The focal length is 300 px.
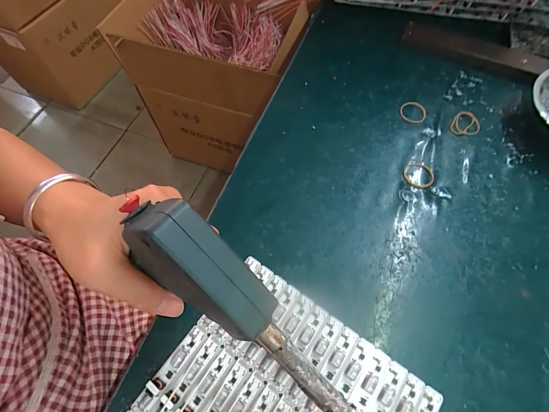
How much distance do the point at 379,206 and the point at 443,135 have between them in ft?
0.41

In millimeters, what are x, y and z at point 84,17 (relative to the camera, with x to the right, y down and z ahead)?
(-735, -726, 1168)

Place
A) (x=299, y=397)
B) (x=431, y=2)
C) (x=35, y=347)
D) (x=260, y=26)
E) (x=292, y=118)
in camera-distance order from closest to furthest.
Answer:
(x=299, y=397) < (x=35, y=347) < (x=292, y=118) < (x=431, y=2) < (x=260, y=26)

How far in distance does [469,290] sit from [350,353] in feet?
0.41

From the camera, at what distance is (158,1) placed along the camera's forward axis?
2.933ft

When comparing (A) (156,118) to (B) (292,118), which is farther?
(A) (156,118)

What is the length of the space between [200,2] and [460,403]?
1.14 meters

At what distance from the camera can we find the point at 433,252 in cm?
28.9

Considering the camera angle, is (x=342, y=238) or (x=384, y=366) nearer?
(x=384, y=366)

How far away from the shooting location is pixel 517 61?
0.38m

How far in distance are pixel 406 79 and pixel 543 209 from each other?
0.688 feet

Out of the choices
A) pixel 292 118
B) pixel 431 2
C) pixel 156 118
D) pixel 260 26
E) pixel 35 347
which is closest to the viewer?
pixel 35 347

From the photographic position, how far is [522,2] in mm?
427

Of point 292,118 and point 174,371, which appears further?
point 292,118

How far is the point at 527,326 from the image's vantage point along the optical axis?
258mm

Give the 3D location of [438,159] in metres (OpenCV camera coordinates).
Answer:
(0.180, -0.051, 0.332)

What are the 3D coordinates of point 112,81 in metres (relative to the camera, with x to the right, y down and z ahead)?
(-0.695, -0.536, 1.302)

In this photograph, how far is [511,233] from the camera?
0.29 m

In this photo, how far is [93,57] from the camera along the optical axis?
49.57 inches

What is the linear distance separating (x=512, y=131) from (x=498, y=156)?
0.05 m

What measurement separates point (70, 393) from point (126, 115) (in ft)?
4.13

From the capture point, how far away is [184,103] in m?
0.88

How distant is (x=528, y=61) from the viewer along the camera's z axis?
1.221 ft
